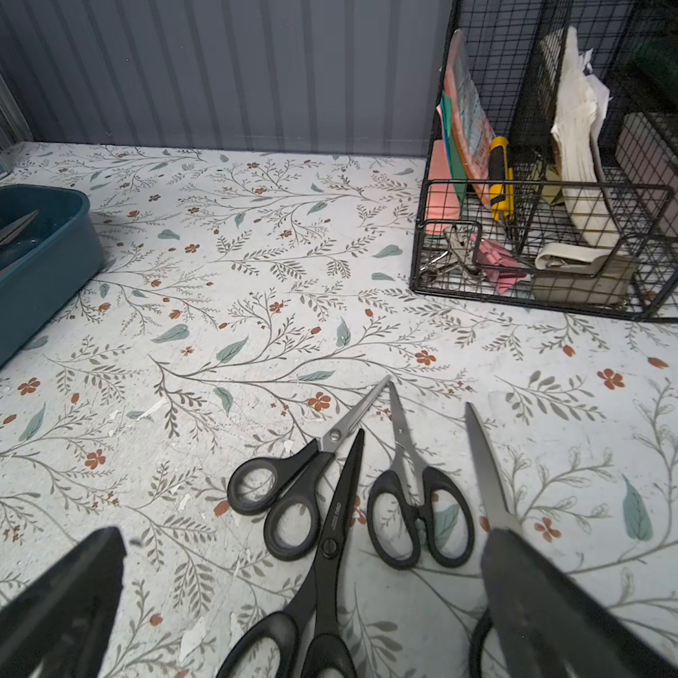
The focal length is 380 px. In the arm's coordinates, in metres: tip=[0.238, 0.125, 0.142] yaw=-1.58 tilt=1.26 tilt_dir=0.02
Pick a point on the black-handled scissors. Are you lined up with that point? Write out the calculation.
Black-handled scissors: at (284, 625)
Going straight down, the gripper lands at: (333, 645)
Gap right in the picture ≈ -0.025 m
Gap up in the picture ≈ 0.008 m
Picture right, in the arm's axes = (cos(yaw), sin(yaw)) = (cos(-1.58), sin(-1.58)) = (-0.009, -1.000)
Picture up, in the arm's axes = (-sin(yaw), cos(yaw)) = (1.000, -0.009)
Move = gap right · picture right + gap up · picture up = -0.025 · (-0.009, -1.000) + 0.008 · (1.000, -0.009) = (0.008, 0.025) m
New position = tip + move = (0.238, 0.125) + (0.008, 0.025) = (0.246, 0.150) m
Distance to move = √(0.008² + 0.025²) = 0.026 m
Lined up (within 0.02 m)? 0.026 ≥ 0.02, so no
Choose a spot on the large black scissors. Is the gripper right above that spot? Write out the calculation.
Large black scissors: at (295, 472)
Going straight down, the gripper lands at: (333, 645)
Gap right in the picture ≈ -0.021 m
Gap up in the picture ≈ 0.083 m
Picture right, in the arm's axes = (cos(yaw), sin(yaw)) = (cos(-1.58), sin(-1.58)) = (-0.009, -1.000)
Picture up, in the arm's axes = (-sin(yaw), cos(yaw)) = (1.000, -0.009)
Move = gap right · picture right + gap up · picture up = -0.021 · (-0.009, -1.000) + 0.083 · (1.000, -0.009) = (0.083, 0.020) m
New position = tip + move = (0.238, 0.125) + (0.083, 0.020) = (0.321, 0.145) m
Distance to move = √(0.083² + 0.020²) = 0.085 m
Lined up (within 0.02 m)? 0.085 ≥ 0.02, so no
